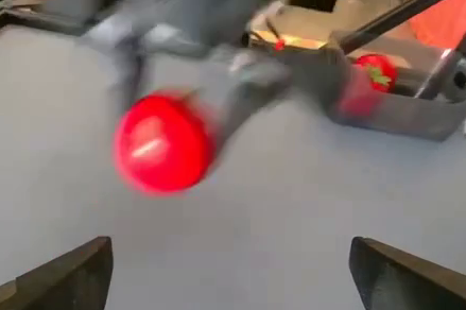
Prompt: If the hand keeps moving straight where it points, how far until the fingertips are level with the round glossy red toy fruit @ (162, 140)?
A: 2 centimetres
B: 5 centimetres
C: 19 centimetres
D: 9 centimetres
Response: D

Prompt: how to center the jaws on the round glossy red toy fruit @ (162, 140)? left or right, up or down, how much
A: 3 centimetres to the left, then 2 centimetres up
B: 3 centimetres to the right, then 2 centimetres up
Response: A

